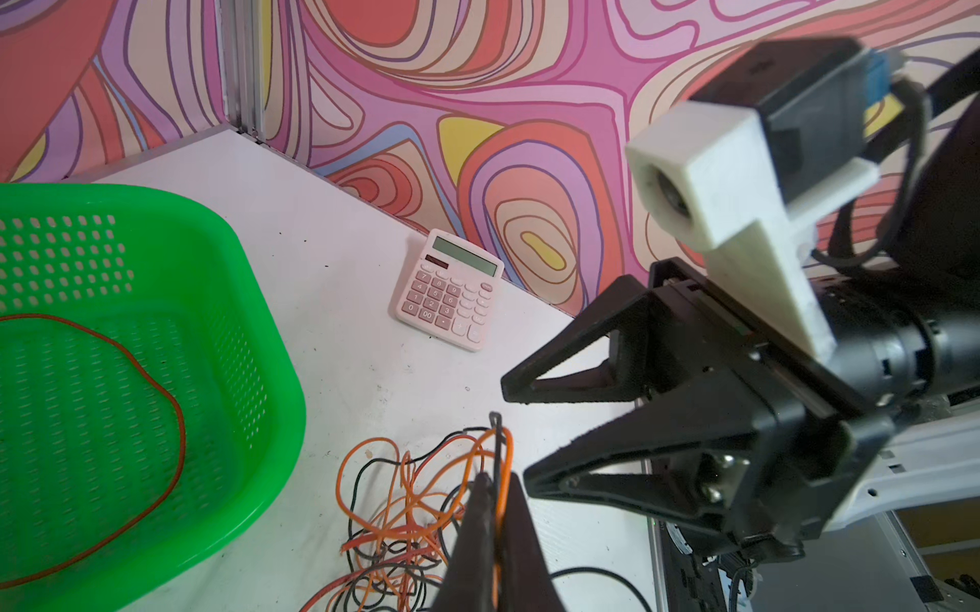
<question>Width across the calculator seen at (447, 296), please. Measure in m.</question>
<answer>~0.120 m.</answer>
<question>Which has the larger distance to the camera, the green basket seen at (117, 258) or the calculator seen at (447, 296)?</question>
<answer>The calculator.</answer>
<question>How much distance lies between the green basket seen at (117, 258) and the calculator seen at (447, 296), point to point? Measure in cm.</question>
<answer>~30.3 cm.</answer>
